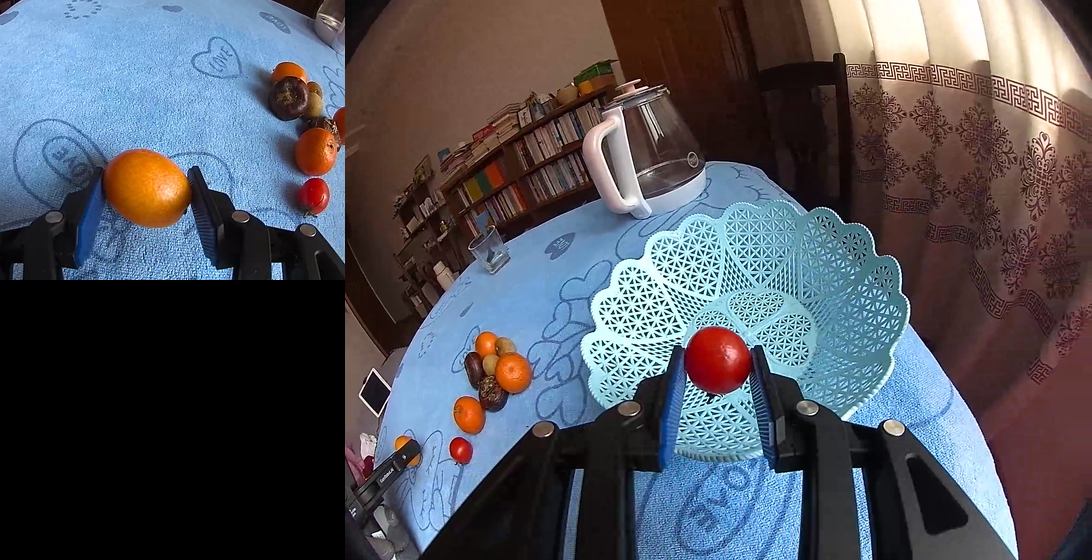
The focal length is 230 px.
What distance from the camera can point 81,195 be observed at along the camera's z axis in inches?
3.52

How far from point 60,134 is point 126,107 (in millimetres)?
55

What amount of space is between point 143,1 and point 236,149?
0.263 metres

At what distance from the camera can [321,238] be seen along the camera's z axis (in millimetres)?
65

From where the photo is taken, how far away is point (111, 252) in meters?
0.113

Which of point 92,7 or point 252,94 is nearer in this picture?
point 252,94

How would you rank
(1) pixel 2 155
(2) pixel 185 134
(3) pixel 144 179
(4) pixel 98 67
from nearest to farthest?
(3) pixel 144 179 < (1) pixel 2 155 < (2) pixel 185 134 < (4) pixel 98 67

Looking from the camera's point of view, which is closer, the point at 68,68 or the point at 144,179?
the point at 144,179

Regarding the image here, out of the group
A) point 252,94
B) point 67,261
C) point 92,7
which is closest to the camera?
point 67,261

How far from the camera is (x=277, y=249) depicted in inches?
2.84

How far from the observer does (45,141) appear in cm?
14.1

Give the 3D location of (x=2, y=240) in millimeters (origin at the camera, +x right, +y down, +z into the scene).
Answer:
(-59, 39, 62)

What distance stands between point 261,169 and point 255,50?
180 mm

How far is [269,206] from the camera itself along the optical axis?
0.152 m

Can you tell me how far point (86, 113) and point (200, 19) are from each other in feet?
0.745

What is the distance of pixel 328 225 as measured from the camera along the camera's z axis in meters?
0.148

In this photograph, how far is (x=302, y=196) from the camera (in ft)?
0.483

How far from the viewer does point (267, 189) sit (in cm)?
16.0

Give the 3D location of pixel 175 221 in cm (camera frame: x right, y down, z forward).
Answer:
(0.2, 3.9, 10.8)

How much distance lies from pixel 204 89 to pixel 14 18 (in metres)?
0.246

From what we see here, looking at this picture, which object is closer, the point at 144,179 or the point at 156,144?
the point at 144,179

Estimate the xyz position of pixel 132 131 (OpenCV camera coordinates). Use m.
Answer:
(-0.029, -0.006, 0.165)

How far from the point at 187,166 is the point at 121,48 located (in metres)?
0.141
